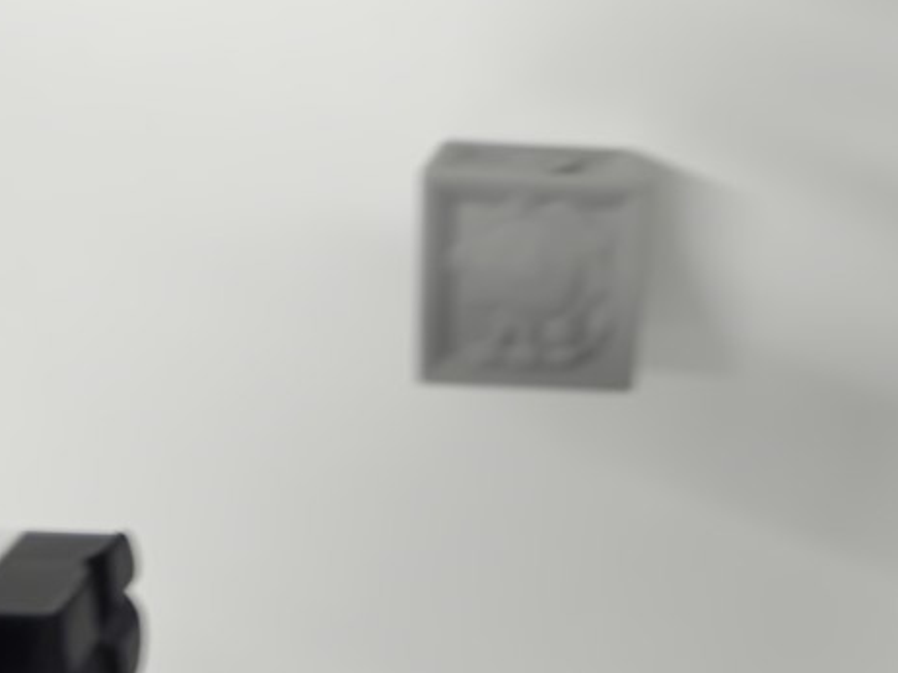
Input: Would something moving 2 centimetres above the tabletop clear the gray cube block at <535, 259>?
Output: no
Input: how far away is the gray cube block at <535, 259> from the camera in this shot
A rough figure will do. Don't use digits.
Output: twenty-three centimetres
